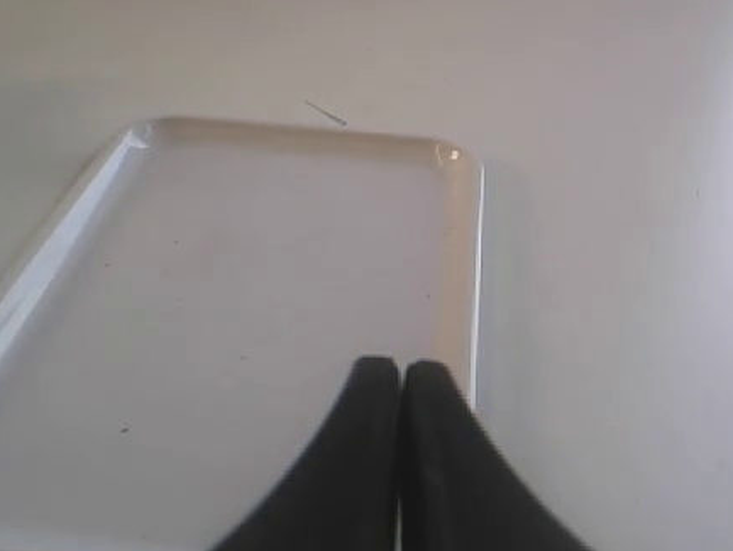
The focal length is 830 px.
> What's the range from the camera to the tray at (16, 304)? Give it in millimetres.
374 millimetres.
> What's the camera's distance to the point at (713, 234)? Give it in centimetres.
41.3 centimetres.
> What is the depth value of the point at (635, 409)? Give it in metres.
0.333 metres.
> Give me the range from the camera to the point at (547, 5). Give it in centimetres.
62.9 centimetres.
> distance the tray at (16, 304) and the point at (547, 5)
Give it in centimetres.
44.6 centimetres.
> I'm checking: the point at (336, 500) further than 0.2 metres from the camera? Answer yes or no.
No.
